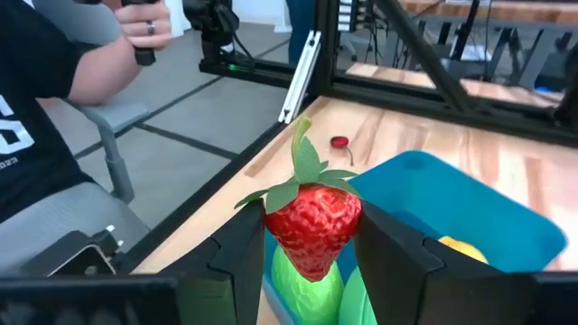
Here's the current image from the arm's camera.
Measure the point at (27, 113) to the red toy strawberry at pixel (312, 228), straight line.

Around 72.2 centimetres.

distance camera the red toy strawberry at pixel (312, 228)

Around 9.3 centimetres.

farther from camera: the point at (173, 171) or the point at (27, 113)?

The point at (173, 171).

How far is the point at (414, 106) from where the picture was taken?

Around 44.8 centimetres.

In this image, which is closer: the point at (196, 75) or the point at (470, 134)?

The point at (470, 134).

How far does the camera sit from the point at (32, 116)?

Around 58.9 centimetres.

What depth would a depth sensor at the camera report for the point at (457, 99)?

Around 41.2 centimetres.

